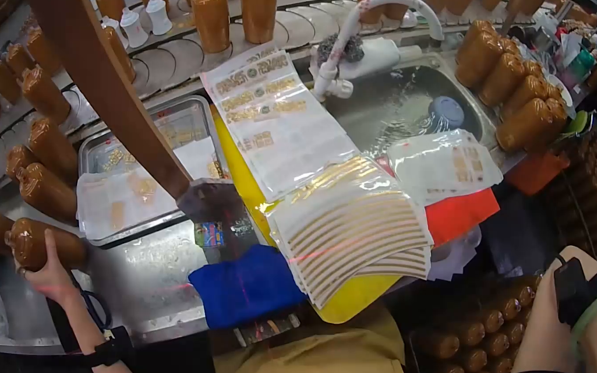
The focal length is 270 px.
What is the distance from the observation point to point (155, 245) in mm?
460

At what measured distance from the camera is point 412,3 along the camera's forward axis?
34.1 cm

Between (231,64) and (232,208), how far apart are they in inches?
12.29

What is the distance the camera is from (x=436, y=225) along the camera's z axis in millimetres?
478

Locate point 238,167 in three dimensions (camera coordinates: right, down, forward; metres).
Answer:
(-0.114, -0.035, 0.512)

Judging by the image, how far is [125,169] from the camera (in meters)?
0.50

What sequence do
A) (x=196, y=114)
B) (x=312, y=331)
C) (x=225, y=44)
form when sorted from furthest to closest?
(x=225, y=44) → (x=196, y=114) → (x=312, y=331)

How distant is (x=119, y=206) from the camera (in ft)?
1.52

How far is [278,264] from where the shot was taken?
427mm

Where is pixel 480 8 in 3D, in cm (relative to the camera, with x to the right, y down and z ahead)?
(84.8, -80.8, 84.4)

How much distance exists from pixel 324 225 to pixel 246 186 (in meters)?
0.16

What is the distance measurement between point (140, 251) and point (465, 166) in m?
0.70

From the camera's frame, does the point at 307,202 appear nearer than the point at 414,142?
Yes

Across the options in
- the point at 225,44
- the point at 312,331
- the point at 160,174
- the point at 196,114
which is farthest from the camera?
the point at 225,44

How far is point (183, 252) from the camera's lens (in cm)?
45.7

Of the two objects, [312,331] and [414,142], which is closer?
[312,331]

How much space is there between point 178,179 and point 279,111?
0.916 ft

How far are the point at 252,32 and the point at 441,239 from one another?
635mm

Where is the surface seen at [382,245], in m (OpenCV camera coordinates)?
(0.147, 0.106, 0.459)

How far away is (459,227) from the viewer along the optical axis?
48.2 centimetres

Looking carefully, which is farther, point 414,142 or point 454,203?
point 414,142

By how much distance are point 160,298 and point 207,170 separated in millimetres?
264

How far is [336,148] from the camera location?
0.53m
